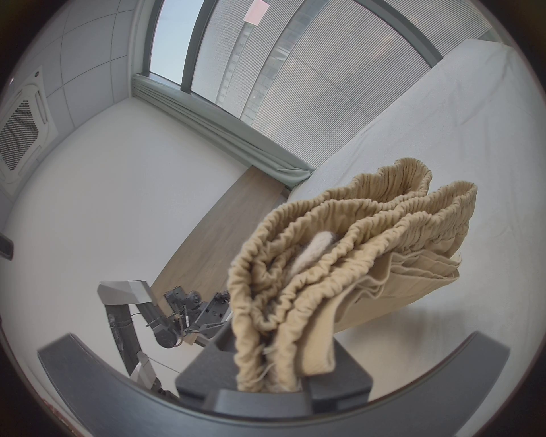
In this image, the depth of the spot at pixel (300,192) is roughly 112.1 centimeters.
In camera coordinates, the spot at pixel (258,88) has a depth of 97.3 centimeters.
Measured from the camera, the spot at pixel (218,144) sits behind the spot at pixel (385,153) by 89.3 centimeters.
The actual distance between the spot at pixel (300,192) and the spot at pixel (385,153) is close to 71.6 centimeters.
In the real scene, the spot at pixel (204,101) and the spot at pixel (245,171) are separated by 79.6 centimeters, point to point.
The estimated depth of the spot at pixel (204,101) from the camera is 106.8 centimeters.
